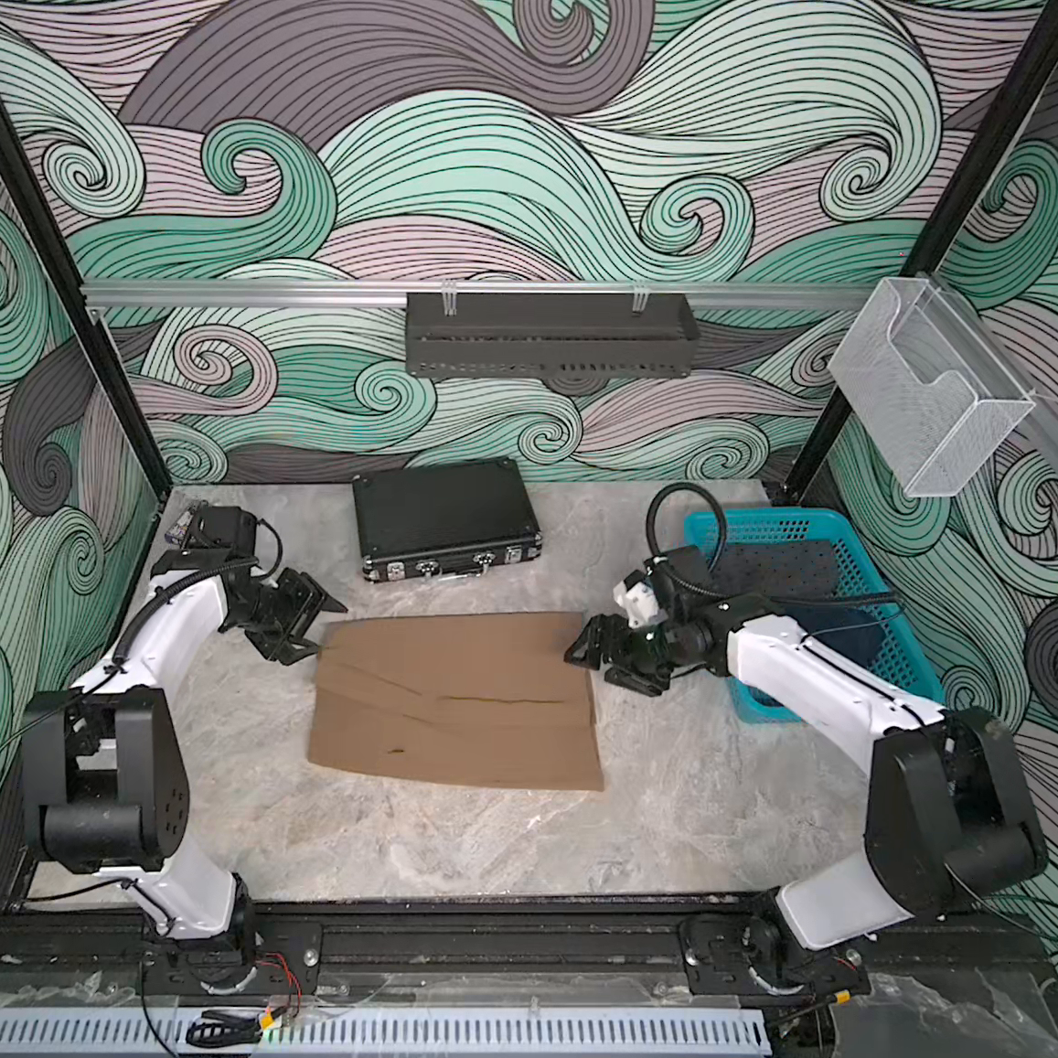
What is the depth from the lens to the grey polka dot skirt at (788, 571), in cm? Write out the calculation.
Edge pixels: (739, 571), (838, 571)
Real span ≈ 14.9 cm
Apparent span = 838 − 739 = 99 px
Focal length ≈ 670 px
Distance from the camera = focal length × real span / apparent span = 670 × 14.9 / 99 = 100.8 cm
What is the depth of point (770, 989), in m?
0.723
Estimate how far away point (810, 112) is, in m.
0.815
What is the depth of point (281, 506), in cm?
121.6
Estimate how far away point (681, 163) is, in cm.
85.4
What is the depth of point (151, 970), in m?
0.744
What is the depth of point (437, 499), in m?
1.169
